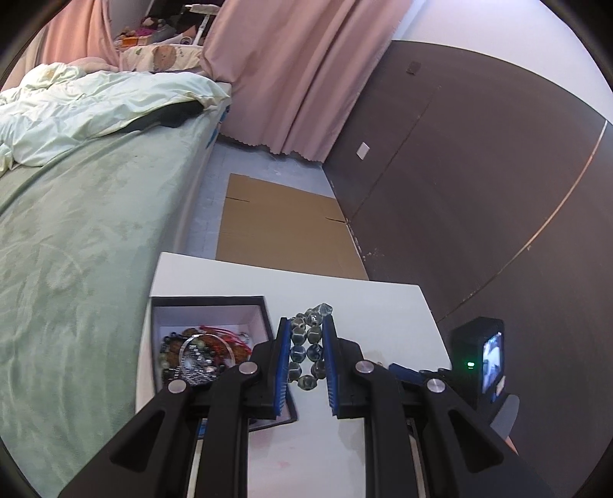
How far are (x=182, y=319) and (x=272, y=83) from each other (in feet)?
4.75

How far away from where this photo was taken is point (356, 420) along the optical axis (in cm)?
21.9

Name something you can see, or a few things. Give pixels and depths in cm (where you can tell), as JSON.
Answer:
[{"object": "dark wall", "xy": [479, 192], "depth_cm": 60.2}, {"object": "green cover", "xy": [77, 230]}, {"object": "black jewelry box", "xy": [261, 308], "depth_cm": 20.9}, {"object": "dark green beaded bracelet", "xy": [307, 351]}]

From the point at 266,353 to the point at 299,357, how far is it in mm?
42

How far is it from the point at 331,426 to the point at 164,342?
0.19 m

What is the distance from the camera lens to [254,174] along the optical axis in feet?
4.29

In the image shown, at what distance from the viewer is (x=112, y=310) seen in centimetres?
18.6

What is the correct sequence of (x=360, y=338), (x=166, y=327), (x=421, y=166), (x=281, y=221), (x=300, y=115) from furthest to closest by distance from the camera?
(x=300, y=115), (x=281, y=221), (x=421, y=166), (x=360, y=338), (x=166, y=327)

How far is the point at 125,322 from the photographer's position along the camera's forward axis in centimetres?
19.0

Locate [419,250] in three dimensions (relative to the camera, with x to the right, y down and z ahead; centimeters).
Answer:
(43.9, -4.7, 84.1)

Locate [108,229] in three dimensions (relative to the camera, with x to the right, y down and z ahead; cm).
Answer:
(-27.2, -4.5, 23.6)

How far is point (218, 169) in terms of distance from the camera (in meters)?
1.21

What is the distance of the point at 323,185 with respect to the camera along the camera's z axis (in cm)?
154.3

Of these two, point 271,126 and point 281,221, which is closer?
point 281,221

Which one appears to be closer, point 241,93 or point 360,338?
point 360,338

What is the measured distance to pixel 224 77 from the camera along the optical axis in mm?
1006

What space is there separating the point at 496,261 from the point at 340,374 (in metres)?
0.72

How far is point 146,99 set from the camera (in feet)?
1.30
